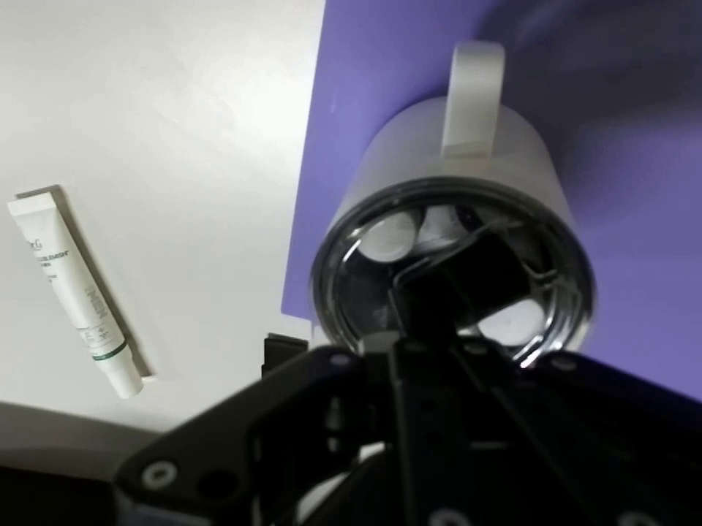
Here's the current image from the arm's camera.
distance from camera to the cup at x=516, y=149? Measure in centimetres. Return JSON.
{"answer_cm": 17.8}

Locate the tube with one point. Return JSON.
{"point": [74, 291]}

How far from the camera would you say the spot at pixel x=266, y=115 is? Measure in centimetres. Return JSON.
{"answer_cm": 25.2}

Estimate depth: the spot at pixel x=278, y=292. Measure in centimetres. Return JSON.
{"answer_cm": 30.6}

